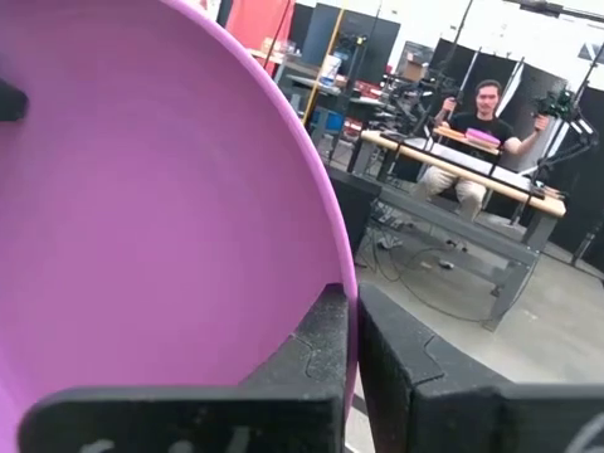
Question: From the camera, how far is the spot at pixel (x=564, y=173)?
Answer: 14.7 ft

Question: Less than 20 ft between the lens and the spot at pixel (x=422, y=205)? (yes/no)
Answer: yes

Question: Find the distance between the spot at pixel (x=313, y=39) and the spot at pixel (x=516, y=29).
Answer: 8.5 ft

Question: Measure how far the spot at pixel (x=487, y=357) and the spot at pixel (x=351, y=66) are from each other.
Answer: 6.5 ft

